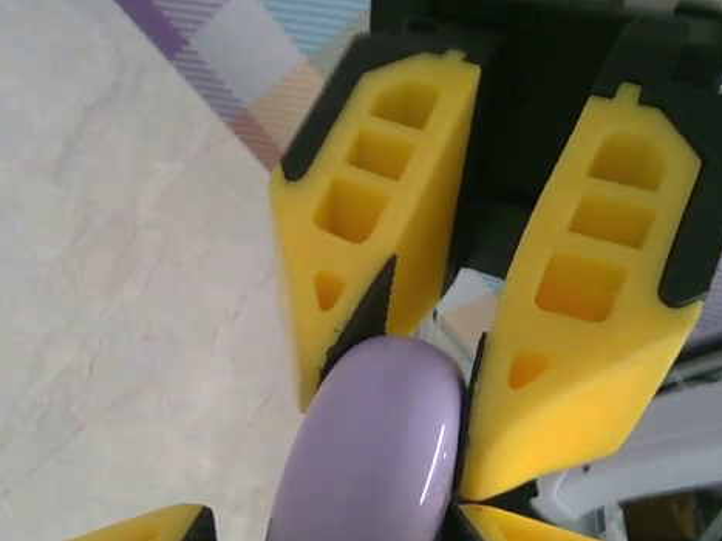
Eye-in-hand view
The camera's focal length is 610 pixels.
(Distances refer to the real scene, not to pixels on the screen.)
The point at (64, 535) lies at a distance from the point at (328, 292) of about 29.3 centimeters.
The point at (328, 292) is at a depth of 9.3 centimeters.
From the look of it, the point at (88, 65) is 47.5 centimeters from the camera.
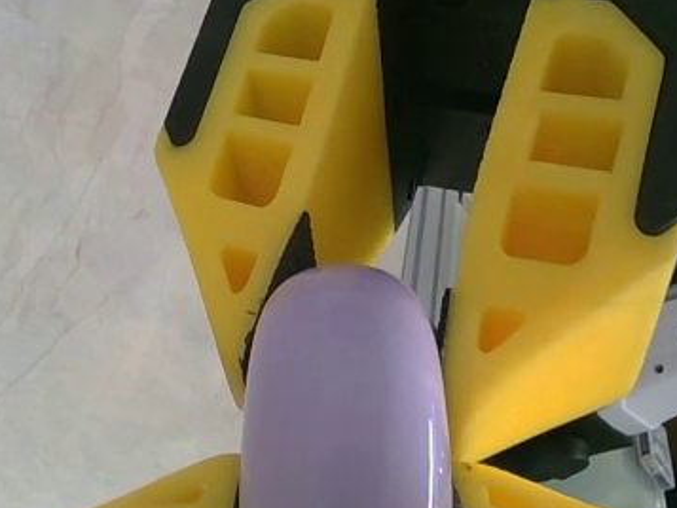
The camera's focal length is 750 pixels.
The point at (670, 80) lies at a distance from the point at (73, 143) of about 34.2 centimeters.
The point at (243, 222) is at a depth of 10.0 centimeters.
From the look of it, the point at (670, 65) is 9.4 centimeters from the camera.
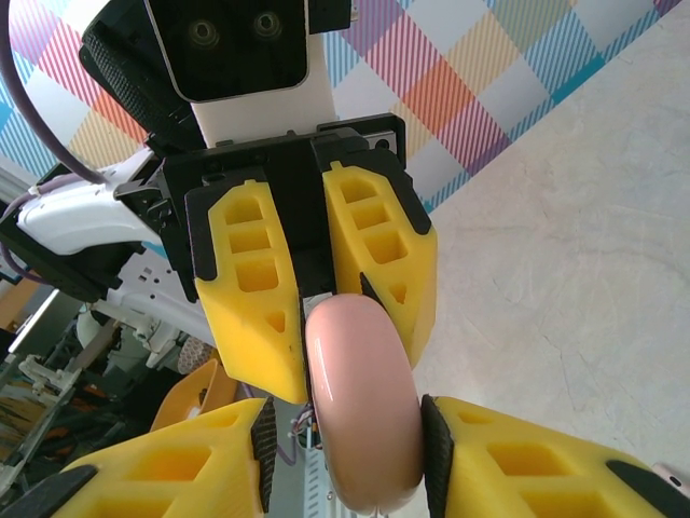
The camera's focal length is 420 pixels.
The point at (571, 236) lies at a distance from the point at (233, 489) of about 49.2 centimeters.
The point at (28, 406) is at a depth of 289.8 centimeters.
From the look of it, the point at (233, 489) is 6.2 centimeters from the camera.
